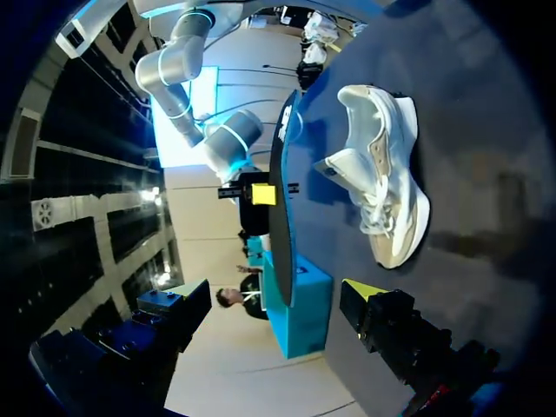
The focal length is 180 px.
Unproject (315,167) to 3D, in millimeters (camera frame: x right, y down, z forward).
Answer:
(49, -56, 220)

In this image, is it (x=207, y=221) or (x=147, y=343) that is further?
(x=207, y=221)

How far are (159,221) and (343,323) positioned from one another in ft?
20.828

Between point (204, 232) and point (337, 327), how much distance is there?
2290 mm

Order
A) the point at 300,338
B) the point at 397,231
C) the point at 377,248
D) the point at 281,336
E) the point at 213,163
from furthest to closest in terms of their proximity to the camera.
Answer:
the point at 281,336 > the point at 300,338 > the point at 213,163 > the point at 377,248 > the point at 397,231

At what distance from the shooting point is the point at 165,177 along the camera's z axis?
2007 millimetres

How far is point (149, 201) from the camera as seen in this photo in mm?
4892

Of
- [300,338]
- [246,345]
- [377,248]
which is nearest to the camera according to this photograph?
[377,248]

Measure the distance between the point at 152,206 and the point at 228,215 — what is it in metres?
4.326

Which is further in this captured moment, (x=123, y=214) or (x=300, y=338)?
(x=123, y=214)

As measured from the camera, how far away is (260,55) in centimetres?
180.9

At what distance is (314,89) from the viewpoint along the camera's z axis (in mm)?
527

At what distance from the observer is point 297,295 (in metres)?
0.460

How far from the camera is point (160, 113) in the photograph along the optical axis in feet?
4.225

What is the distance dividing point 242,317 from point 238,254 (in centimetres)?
101.1

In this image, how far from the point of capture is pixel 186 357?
150.5cm

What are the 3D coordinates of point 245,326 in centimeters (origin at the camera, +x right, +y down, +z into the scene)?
(-45.2, 165.6, 229.0)

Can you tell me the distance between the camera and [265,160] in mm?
2243

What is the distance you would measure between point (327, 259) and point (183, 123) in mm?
679

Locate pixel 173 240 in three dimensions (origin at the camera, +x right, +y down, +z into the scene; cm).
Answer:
(-351.3, 93.6, 552.1)

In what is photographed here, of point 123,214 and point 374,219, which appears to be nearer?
point 374,219

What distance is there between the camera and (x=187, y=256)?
96.98 inches

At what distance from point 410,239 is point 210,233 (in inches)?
98.19
